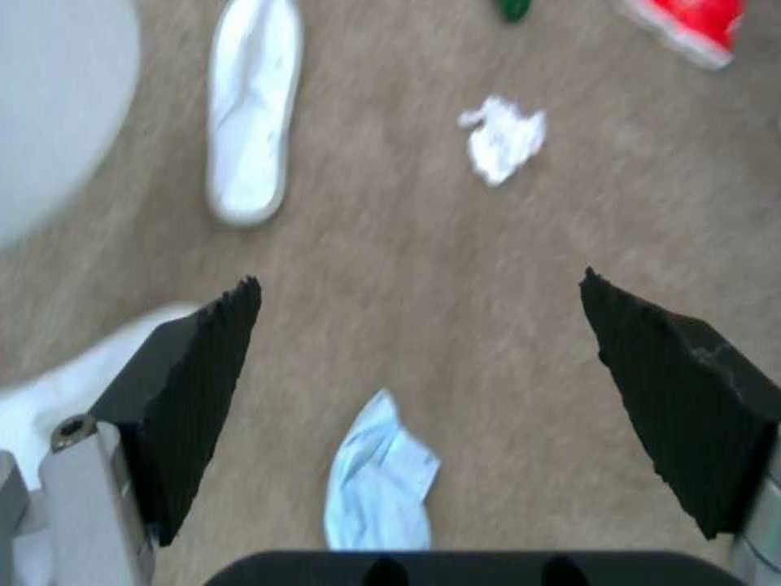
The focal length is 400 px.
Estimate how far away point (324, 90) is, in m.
0.485
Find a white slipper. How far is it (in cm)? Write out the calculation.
Location: (259, 37)
Edge pixels: (209, 105), (291, 116)
Size in the image = √((291 - 209)² + (116 - 105)²) = 83 px
Real size ≈ 9.1 cm
Distance from the camera = focal length · real size / size in the image = 400 · 9.1 / 83 = 43.9 cm
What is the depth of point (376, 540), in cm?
31.8
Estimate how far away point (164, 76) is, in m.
0.483
